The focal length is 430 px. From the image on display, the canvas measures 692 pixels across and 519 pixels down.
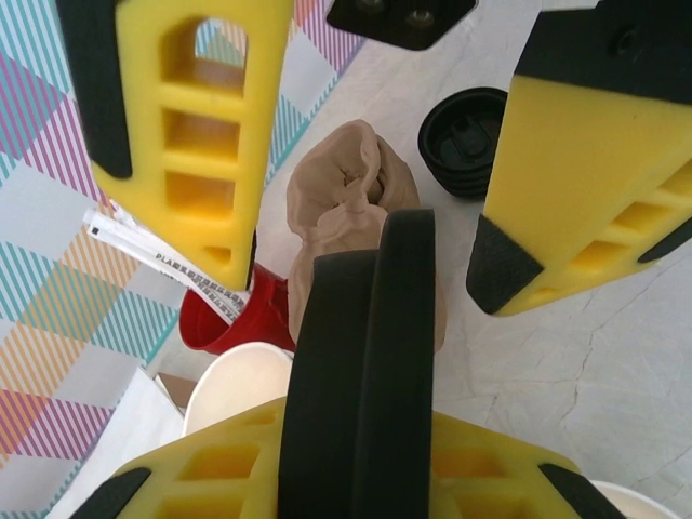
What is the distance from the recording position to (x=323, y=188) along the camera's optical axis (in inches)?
16.08

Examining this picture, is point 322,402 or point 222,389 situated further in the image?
point 222,389

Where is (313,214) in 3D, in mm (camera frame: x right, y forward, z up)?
(-24, 386, 42)

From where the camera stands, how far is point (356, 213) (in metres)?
0.332

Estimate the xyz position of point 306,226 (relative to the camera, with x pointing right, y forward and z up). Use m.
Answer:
(-0.029, 0.372, 0.030)

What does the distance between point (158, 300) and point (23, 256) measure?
0.567 feet

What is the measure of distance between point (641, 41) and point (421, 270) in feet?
0.185

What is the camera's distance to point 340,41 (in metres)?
0.642

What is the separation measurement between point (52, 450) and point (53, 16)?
55.5cm

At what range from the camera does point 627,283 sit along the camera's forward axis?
296 mm

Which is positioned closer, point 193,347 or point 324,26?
point 193,347

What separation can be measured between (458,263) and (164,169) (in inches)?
13.55

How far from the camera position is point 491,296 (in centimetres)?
10.7

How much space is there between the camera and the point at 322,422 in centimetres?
6.3

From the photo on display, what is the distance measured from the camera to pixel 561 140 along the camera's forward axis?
0.090 meters

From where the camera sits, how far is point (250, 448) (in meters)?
0.069

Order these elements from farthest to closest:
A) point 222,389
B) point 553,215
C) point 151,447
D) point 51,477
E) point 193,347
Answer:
1. point 51,477
2. point 151,447
3. point 193,347
4. point 222,389
5. point 553,215
